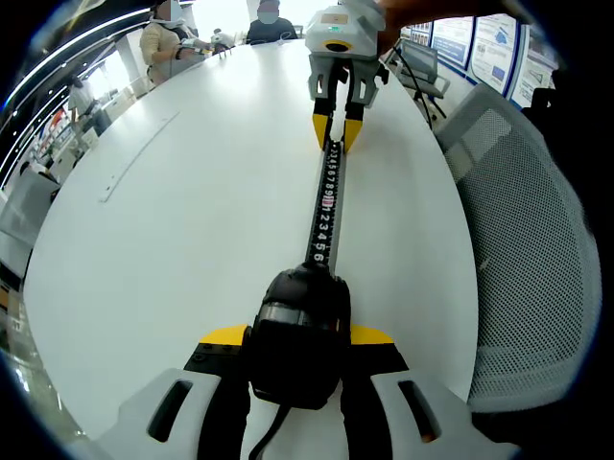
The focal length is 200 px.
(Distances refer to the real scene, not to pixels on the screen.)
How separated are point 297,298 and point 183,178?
266mm

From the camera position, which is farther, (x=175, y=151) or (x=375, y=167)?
(x=175, y=151)

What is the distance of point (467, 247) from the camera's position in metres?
0.185

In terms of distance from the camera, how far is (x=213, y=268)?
184mm

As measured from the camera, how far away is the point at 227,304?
167 millimetres

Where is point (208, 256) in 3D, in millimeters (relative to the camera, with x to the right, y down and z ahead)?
(-97, 22, 191)

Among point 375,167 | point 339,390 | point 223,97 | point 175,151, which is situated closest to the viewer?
point 339,390

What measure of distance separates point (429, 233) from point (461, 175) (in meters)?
0.162

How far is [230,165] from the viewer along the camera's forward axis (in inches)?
10.08

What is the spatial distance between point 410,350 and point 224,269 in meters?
0.190

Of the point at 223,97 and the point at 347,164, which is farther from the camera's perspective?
the point at 223,97

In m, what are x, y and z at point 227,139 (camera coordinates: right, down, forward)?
(-0.123, -0.155, 0.289)

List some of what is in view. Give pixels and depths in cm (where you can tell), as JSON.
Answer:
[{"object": "grey mesh chair", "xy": [518, 241]}, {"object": "blade", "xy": [326, 205], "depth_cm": 20.5}]

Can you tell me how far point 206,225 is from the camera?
0.686ft

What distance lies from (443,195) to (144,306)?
1.277ft

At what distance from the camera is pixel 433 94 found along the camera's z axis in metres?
1.535

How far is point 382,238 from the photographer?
19.6cm

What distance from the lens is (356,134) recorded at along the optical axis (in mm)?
226
